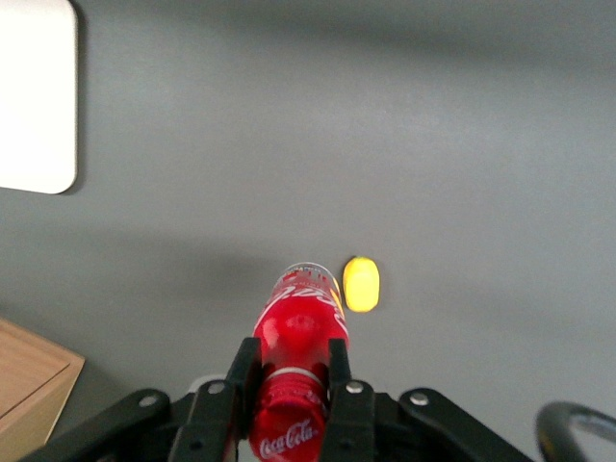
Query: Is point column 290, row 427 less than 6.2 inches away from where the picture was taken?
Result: Yes.
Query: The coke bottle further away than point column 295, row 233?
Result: No.
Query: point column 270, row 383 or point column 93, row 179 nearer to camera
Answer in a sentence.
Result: Between point column 93, row 179 and point column 270, row 383, the nearer to the camera turns out to be point column 270, row 383.
